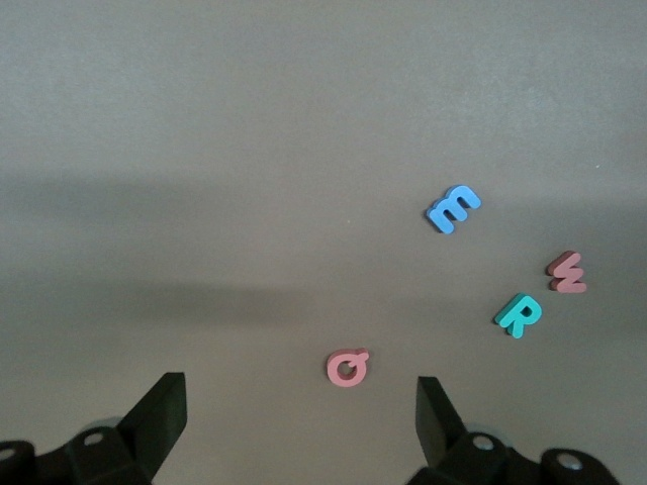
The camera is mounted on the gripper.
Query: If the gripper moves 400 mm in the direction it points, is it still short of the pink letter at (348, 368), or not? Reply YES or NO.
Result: NO
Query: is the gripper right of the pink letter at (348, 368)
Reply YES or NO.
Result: NO
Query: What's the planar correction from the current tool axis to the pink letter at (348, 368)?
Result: 29 mm right; 57 mm down
